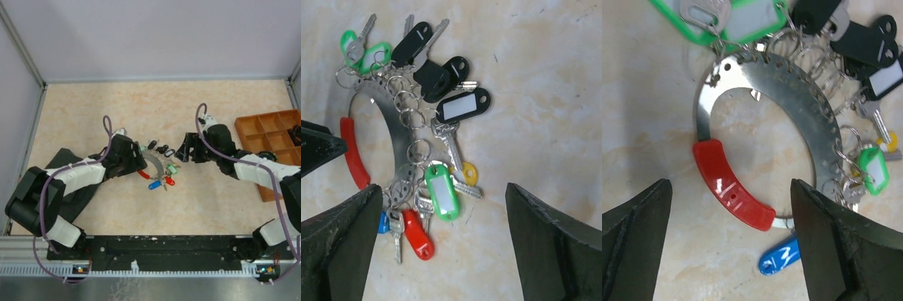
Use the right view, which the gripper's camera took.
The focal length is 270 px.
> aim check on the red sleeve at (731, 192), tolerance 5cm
Yes
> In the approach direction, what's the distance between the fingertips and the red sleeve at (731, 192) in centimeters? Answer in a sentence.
The red sleeve at (731, 192) is 0.7cm ahead.
